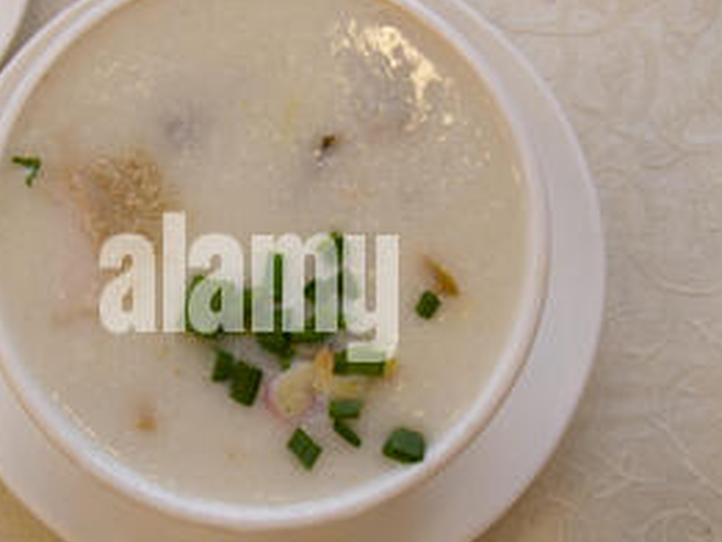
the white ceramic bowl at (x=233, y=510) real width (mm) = 158
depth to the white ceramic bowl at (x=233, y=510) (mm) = 478
